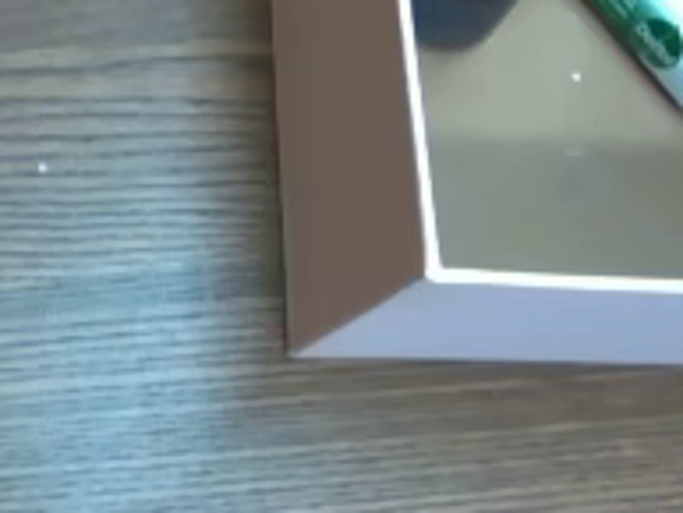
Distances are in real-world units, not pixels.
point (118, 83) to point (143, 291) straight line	65 mm
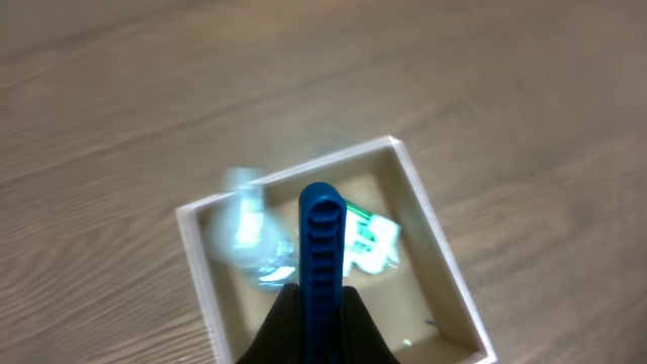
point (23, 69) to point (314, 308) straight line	519 mm
